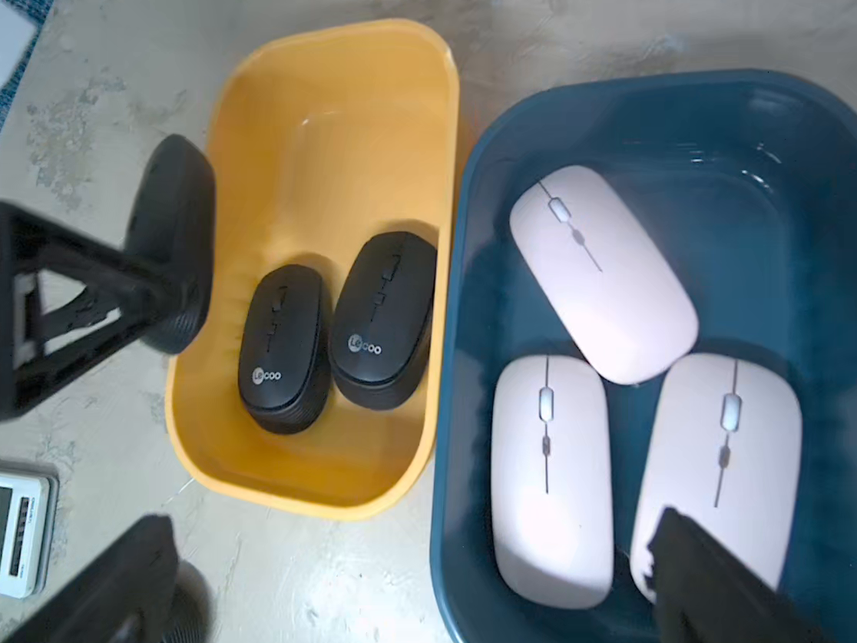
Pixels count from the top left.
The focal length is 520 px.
<question>What planar move lines the claw up with the blue bin at pixel (739,160), no forward motion?</question>
<answer>right 16 centimeters / up 2 centimeters</answer>
<question>The gripper needs to line up with the black oval mouse at pixel (381,316); what side-to-side move does that take?</question>
<answer>left 2 centimeters</answer>
<question>Tell me whether the jaws would still fall short of the blue bin at pixel (739,160) once pushed 10 centimeters along their axis. True or false?</question>
<answer>true</answer>
<question>how far from the yellow plastic bin at pixel (335,150) are the gripper tips right now</question>
<answer>30 centimeters</answer>
<question>How much does the wrist need to advance for the fingertips to be even with the black oval mouse at pixel (381,316)?</question>
<answer>18 centimeters</answer>
